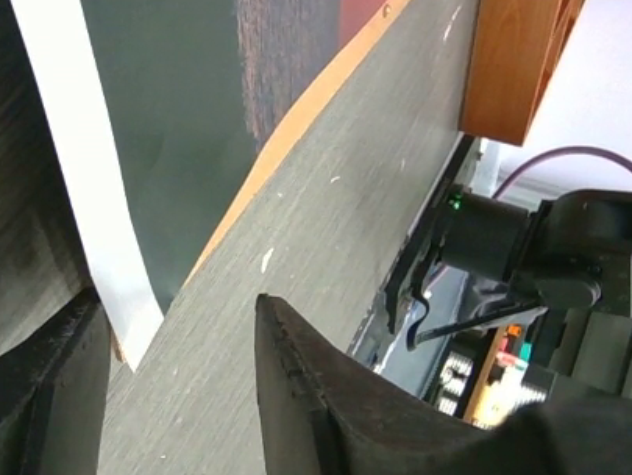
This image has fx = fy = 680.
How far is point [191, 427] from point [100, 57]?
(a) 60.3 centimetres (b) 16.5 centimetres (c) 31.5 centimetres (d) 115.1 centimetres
(b) 16.5 centimetres
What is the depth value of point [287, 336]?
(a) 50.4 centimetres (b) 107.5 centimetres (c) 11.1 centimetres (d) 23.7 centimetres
(c) 11.1 centimetres
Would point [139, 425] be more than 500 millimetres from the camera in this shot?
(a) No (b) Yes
(a) No
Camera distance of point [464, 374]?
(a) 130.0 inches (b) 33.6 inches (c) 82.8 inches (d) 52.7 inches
(a) 130.0 inches
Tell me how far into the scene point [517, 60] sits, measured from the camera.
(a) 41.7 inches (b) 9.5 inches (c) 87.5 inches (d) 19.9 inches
(d) 19.9 inches
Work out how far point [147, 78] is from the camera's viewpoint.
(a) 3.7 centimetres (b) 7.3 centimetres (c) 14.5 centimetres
(c) 14.5 centimetres
